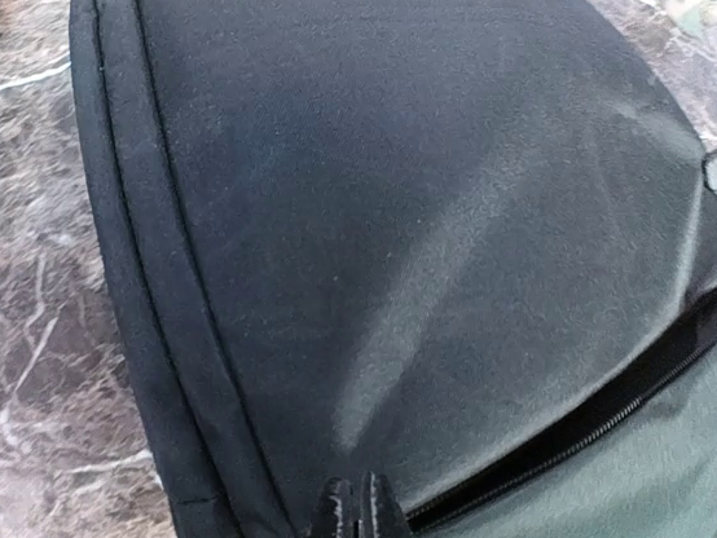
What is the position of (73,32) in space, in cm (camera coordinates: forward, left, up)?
(21.1, 17.9, 14.8)

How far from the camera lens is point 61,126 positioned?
7.92 inches

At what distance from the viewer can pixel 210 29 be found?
0.234 m

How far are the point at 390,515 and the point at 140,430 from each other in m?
0.157

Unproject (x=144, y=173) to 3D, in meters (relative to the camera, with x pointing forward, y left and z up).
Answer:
(0.206, 0.110, 0.049)

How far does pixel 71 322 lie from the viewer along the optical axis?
0.185 meters

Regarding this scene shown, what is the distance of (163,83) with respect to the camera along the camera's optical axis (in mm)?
224

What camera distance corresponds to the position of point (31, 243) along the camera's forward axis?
186 millimetres

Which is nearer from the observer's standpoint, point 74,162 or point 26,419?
point 26,419

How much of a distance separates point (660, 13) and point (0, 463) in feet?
2.443

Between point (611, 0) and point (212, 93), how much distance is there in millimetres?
436

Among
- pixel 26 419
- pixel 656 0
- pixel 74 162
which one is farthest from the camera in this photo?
pixel 656 0

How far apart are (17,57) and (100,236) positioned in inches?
5.77

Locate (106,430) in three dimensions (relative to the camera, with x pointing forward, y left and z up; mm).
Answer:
(179, 119, -78)

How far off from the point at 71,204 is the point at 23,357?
0.082 meters

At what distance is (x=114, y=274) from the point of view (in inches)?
7.56

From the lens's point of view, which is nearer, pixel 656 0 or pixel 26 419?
pixel 26 419

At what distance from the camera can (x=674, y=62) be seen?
380mm

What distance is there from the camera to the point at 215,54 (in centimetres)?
23.2

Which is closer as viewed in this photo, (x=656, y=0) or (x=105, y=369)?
(x=105, y=369)

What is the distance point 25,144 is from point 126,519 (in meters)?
0.207

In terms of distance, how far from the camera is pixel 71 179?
0.198m

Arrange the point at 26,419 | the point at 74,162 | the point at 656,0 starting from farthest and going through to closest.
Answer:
the point at 656,0 > the point at 74,162 > the point at 26,419
